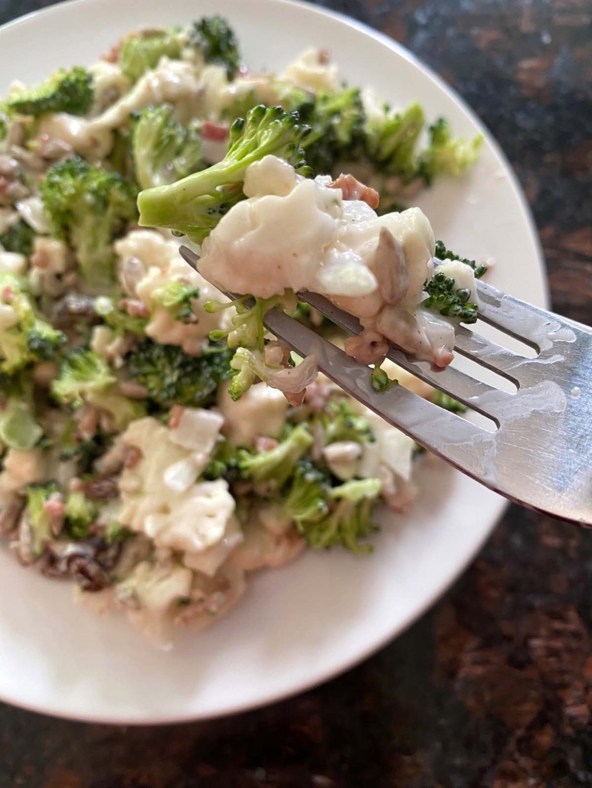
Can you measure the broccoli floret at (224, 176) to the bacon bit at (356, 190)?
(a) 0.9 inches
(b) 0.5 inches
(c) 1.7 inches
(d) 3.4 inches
(a) 0.9 inches
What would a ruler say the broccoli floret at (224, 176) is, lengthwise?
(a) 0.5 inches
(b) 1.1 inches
(b) 1.1 inches
